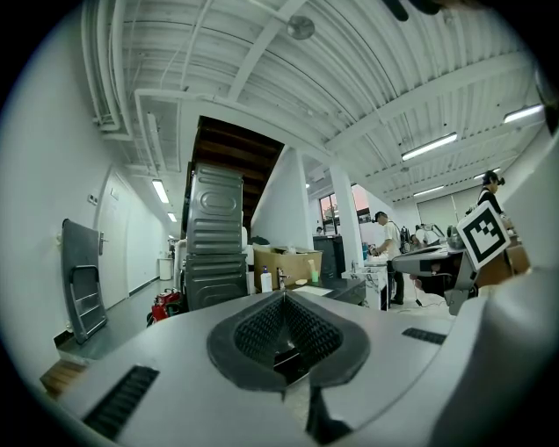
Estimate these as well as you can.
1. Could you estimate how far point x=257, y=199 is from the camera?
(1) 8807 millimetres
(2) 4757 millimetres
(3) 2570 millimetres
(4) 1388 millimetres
(3) 2570 millimetres
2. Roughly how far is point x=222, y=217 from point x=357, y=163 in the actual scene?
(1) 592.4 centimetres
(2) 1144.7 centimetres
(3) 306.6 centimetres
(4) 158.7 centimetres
(3) 306.6 centimetres
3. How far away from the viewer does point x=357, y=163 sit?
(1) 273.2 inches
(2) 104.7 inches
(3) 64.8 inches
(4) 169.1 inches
(2) 104.7 inches
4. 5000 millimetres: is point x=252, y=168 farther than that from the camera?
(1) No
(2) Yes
(1) No
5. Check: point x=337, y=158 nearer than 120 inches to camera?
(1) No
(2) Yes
(2) Yes
